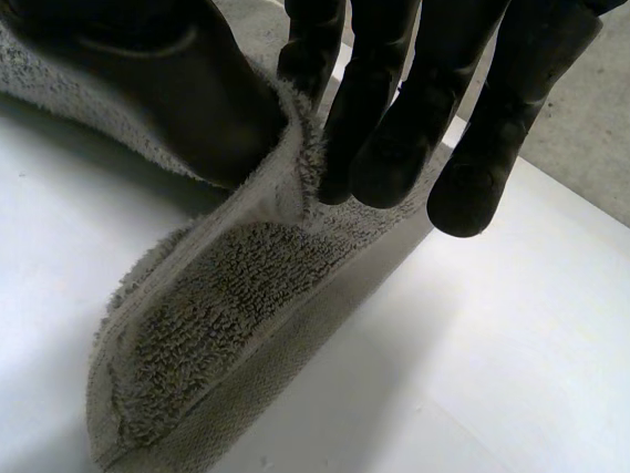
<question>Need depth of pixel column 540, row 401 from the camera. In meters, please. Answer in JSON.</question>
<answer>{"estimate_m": 0.186}</answer>
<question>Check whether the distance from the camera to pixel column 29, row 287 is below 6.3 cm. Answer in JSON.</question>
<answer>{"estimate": false}</answer>
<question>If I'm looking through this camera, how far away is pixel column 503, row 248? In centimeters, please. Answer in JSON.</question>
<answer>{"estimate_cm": 30.2}</answer>
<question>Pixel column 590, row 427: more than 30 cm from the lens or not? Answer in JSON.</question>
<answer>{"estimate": false}</answer>
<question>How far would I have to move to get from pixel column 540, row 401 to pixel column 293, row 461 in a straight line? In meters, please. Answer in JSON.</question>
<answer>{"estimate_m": 0.122}</answer>
